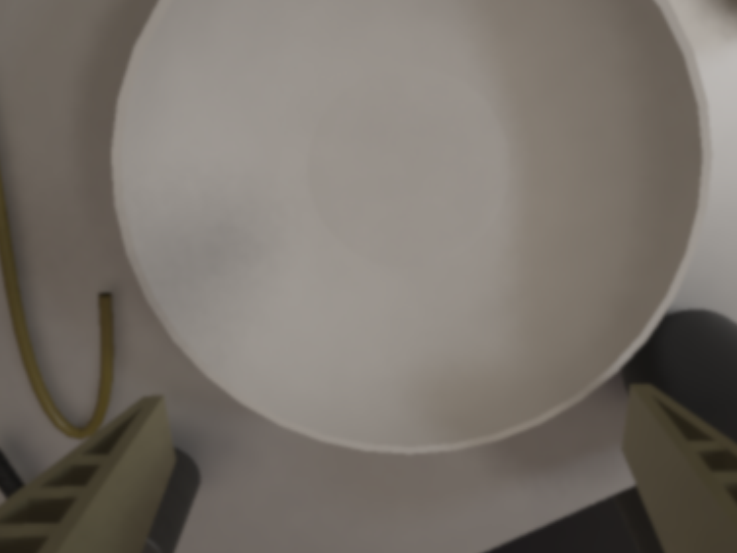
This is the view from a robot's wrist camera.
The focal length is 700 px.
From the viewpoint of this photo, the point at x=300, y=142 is 10.7 in away.
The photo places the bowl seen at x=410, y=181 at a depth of 10.8 in.
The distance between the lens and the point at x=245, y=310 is 10.8 in.
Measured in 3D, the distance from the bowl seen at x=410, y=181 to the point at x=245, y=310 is 3.2 in.
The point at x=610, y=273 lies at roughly 10.3 in from the camera.
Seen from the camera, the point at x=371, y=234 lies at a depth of 11.2 in.
